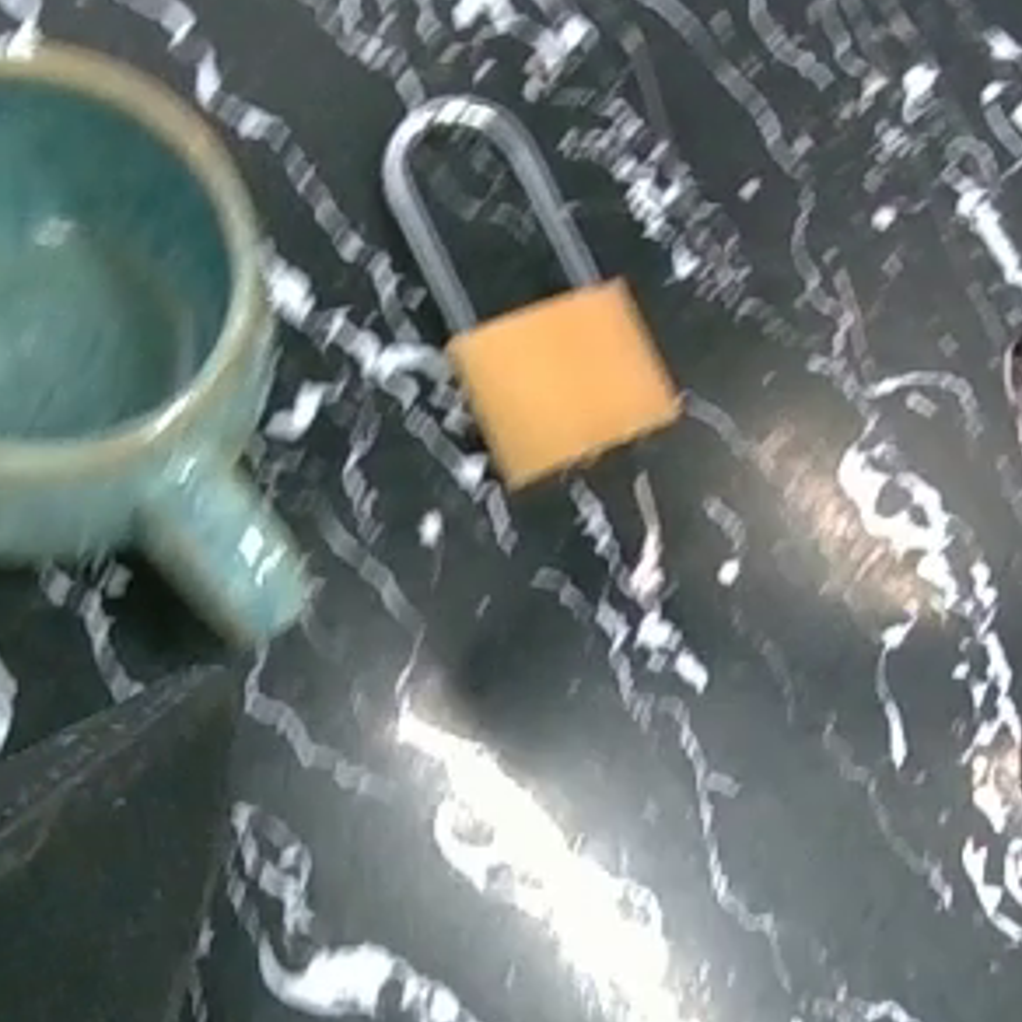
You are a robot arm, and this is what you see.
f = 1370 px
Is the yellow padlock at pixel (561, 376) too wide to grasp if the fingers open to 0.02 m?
yes
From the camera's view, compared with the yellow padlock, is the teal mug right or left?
left
